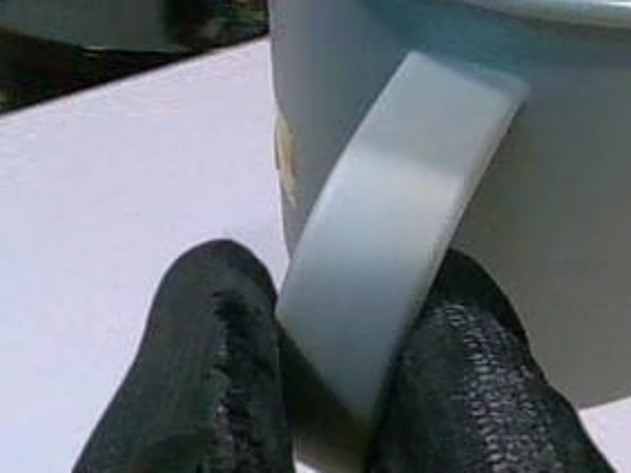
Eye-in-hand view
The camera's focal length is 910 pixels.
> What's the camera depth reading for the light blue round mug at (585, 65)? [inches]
3.2 inches.
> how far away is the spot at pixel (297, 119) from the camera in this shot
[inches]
4.6 inches.
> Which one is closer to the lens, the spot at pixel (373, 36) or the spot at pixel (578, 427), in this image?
The spot at pixel (578, 427).
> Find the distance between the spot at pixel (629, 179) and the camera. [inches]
3.6 inches.
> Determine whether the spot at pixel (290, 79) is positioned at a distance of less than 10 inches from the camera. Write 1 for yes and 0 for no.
1
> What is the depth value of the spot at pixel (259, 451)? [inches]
2.5 inches.
